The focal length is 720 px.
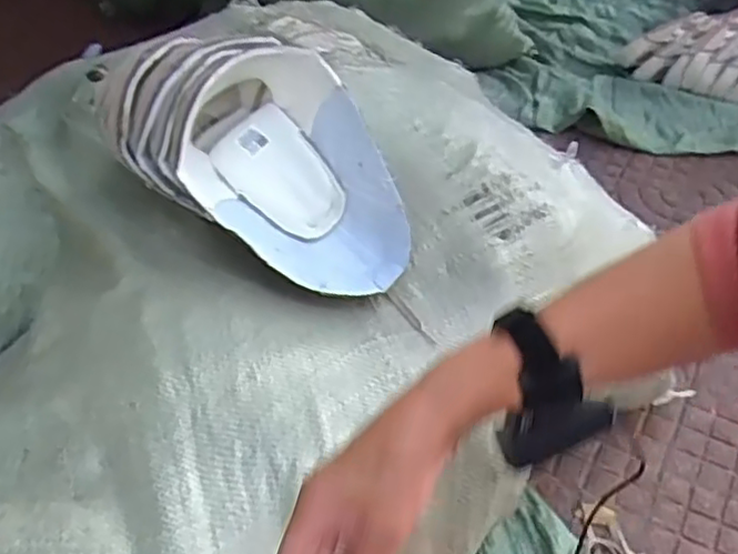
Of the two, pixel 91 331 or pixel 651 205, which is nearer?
pixel 91 331

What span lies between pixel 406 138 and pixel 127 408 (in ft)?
1.314

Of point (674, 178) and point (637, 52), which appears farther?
point (637, 52)

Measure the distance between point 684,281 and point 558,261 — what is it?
1.129 ft

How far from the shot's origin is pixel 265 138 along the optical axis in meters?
0.675

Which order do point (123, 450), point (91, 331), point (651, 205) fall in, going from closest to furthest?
point (123, 450)
point (91, 331)
point (651, 205)

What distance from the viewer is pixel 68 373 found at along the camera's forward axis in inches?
24.25

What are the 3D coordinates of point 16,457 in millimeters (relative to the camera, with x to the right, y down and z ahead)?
(-279, 143, 579)

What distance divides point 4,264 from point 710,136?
1.322 meters

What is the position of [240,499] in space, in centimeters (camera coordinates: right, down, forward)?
(-9.7, 16.8, 54.5)

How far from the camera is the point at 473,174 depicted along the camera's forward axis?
0.754 meters

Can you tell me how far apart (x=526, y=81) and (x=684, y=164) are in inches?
15.81

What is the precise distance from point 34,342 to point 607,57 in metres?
1.397

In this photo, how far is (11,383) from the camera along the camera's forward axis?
627 mm

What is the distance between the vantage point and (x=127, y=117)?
2.111 feet

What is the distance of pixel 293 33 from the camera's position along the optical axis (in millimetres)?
850

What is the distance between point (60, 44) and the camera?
1739mm

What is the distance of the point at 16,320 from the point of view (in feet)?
3.094

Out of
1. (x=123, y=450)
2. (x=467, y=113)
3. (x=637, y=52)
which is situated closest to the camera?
(x=123, y=450)

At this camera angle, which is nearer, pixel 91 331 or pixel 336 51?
pixel 91 331

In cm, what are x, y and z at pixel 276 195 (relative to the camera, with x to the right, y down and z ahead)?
(-8.5, -7.5, 66.8)

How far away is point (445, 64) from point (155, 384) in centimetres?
63.9

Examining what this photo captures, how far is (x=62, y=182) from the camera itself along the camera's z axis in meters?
0.762
